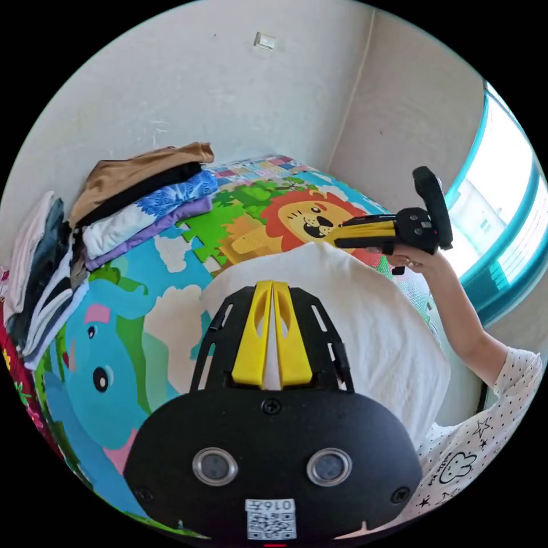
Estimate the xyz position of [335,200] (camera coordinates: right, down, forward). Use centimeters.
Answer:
(25.4, -33.4, 60.7)

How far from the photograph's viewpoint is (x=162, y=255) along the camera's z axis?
357 mm

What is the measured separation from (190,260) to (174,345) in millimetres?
205

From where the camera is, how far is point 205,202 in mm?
437

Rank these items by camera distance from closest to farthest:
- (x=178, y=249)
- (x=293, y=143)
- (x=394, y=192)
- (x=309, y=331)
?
(x=309, y=331)
(x=178, y=249)
(x=293, y=143)
(x=394, y=192)

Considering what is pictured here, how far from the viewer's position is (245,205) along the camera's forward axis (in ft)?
1.68

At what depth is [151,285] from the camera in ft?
1.00

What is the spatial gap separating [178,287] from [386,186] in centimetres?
189.8

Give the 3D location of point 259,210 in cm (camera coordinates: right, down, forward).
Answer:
(-5.5, -22.7, 50.0)

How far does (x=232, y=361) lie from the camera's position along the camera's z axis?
66 mm

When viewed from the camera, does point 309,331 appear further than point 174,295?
No

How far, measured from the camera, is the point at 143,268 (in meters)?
0.33

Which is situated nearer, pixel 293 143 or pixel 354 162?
pixel 293 143

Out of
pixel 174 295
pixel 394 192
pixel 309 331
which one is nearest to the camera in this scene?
pixel 309 331

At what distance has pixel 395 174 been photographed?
110.4 cm

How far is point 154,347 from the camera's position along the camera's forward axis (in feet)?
0.77

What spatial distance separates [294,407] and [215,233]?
44.9 cm

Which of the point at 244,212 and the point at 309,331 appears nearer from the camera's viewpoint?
the point at 309,331

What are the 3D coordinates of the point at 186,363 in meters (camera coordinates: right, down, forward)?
(-0.156, 0.147, 0.234)

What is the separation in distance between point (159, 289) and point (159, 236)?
0.630 feet

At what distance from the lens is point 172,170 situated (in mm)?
323

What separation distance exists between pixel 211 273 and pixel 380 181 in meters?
1.82

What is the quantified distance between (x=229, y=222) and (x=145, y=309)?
326 mm
